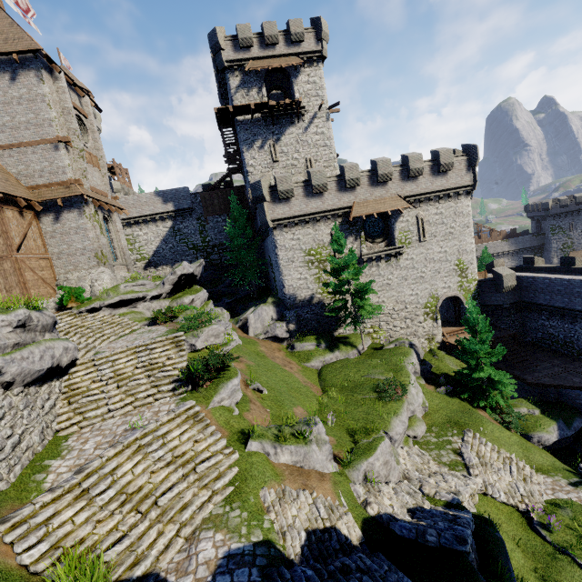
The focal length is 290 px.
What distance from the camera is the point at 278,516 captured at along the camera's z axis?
8.40 metres

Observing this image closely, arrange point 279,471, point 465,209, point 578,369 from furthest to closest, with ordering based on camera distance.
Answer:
point 465,209 → point 578,369 → point 279,471

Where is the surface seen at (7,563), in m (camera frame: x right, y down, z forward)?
(-6.01, 5.78, 6.17)

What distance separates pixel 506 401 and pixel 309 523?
18758 mm

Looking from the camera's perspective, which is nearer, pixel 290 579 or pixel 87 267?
pixel 290 579

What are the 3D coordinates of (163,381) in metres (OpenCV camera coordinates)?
(-5.55, 3.93, 12.65)

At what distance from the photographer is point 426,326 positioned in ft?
94.0

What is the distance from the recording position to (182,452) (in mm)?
9570

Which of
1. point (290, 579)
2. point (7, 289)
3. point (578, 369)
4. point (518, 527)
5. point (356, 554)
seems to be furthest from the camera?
point (578, 369)

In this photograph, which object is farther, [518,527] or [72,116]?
[72,116]

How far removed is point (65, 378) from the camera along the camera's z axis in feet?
40.7

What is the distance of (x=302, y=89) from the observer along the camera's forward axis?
29.8 metres

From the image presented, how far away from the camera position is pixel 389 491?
37.8 feet

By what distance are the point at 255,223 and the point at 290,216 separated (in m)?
11.2

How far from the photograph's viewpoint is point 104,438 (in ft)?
32.9

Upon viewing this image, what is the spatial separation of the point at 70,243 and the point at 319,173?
19656 millimetres

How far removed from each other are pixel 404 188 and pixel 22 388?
28.6 metres

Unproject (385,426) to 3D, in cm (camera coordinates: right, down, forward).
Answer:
(505, 725, 1562)

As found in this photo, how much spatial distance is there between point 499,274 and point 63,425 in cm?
3380

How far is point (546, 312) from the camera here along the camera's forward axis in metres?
26.9

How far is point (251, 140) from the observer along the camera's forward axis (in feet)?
97.2

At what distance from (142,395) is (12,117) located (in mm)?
21086
